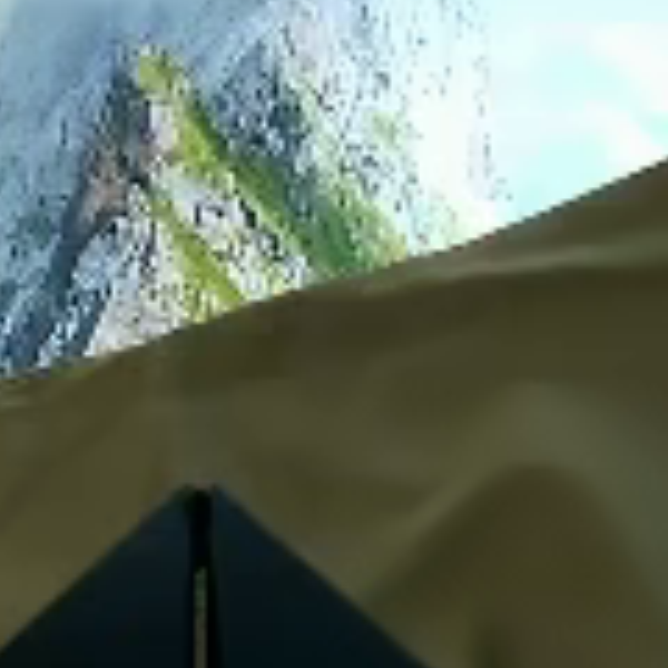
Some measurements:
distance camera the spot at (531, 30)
about 0.595 meters
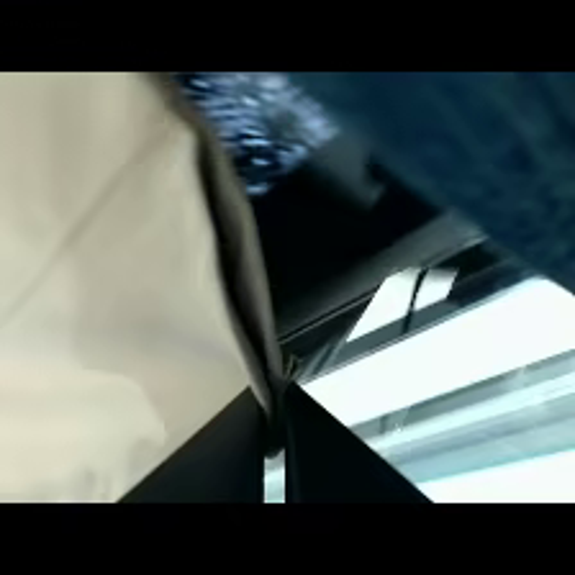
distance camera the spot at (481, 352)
about 0.195 meters
